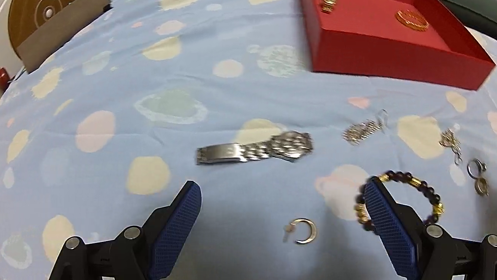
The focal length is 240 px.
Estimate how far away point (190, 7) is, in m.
0.296
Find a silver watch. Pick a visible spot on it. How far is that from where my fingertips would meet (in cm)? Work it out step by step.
Where the fingertips would meet: at (283, 183), depth ≈ 13.1 cm
Silver watch: at (290, 146), depth ≈ 17.2 cm
Ahead = object depth − fingertip depth = 17.2 − 13.1 = 4.1 cm
Right of the fingertips ≈ 0.5 cm
Down from the fingertips ≈ -1.6 cm
Straight-line distance = √(ahead² + right² + down²) = √(4.1² + 0.5² + (-1.6)²) = 4.4 cm
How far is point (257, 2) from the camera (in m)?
0.313
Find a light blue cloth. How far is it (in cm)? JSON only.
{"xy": [91, 142], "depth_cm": 15.6}
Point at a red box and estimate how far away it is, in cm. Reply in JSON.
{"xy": [361, 37], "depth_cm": 19.1}
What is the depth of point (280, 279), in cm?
11.8
